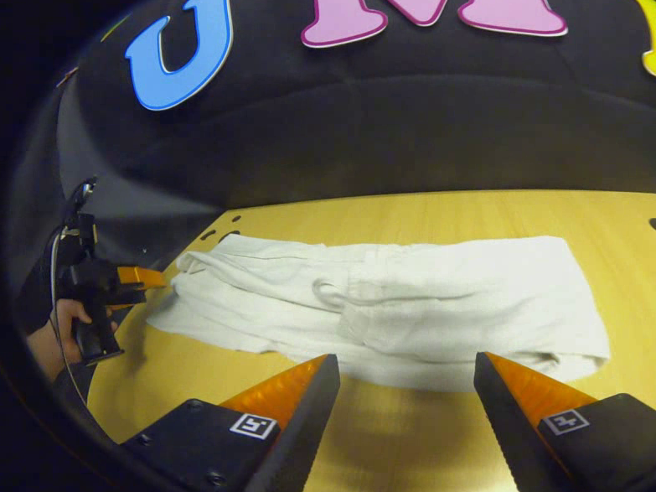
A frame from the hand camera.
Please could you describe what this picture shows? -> A wide-angle view from a gripper shows a rumpled off-white piece of fabric lying on a light wooden table in front of a black backdrop with colourful letters, while a hand holds another gripper on the left.
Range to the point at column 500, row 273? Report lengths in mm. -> The depth is 232 millimeters.
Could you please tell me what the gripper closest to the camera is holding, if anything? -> The gripper's jaws are open and it isn't holding anything.
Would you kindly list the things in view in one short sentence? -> In view are a crumpled white cloth item, a light wooden table, a black backdrop with colourful letters, the near gripper's orange and black jaws, and a hand with another gripper device.
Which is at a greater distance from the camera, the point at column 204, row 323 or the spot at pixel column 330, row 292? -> It's the point at column 204, row 323.
